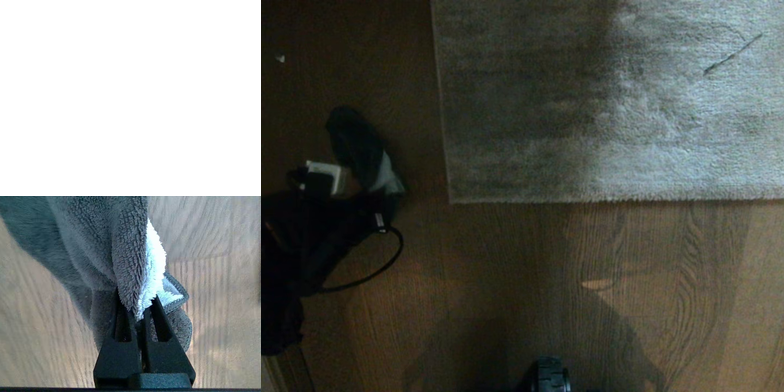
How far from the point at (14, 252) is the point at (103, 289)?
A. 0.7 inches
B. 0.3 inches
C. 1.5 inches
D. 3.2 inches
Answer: D
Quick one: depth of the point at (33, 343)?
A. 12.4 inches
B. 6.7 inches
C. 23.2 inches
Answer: B
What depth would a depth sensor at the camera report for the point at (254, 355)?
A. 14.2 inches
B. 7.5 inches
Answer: B
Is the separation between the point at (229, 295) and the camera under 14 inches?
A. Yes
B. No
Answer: A
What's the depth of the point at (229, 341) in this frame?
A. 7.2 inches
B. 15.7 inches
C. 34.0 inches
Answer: A
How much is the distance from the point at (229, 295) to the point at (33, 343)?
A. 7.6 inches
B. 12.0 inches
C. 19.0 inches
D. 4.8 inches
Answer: A
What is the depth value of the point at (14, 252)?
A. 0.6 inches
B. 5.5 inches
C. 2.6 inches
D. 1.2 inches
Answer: B
